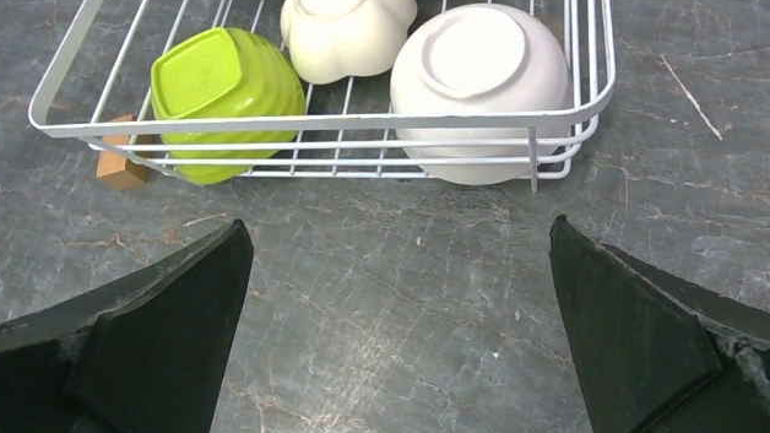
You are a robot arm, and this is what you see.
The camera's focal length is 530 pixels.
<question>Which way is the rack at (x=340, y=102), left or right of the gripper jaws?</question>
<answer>left</answer>
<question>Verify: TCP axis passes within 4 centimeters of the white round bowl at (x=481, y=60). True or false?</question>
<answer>false</answer>
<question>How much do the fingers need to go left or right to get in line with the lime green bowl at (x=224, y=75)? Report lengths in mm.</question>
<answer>109 millimeters left</answer>
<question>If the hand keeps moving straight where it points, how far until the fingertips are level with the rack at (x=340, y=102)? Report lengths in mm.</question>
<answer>approx. 199 millimeters</answer>
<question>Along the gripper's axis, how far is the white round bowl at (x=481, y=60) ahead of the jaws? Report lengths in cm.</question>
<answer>approx. 14.0 centimeters</answer>
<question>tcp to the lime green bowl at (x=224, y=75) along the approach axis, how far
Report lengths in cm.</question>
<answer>approx. 17.1 centimeters</answer>
